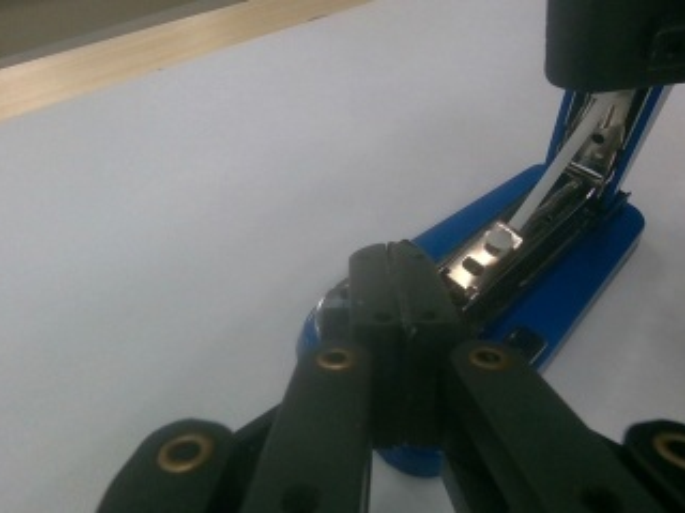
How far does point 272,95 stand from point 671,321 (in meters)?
0.196

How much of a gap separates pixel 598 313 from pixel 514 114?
0.122 meters

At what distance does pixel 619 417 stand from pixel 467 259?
6.7 centimetres

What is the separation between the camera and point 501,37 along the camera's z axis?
0.295 metres

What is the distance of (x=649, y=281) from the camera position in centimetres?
16.4

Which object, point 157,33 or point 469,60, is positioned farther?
point 157,33

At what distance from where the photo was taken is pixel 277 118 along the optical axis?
22.2cm

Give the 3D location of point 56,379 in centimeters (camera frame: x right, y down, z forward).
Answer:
(-8.1, 3.5, 13.0)

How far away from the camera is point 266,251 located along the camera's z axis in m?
0.165

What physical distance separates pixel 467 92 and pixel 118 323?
0.664 feet

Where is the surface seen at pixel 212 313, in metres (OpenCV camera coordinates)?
(-0.041, 0.018, 0.147)

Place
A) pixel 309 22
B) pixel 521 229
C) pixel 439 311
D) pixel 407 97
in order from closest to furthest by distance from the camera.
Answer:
pixel 439 311, pixel 521 229, pixel 407 97, pixel 309 22

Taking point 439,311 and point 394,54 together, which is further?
point 394,54

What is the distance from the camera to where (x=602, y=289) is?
15.6cm

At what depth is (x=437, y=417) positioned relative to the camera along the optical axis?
0.256ft

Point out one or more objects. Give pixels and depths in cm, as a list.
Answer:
- stapler (553, 266): 14.3 cm

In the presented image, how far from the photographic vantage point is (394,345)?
80 mm

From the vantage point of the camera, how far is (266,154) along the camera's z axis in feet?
0.664
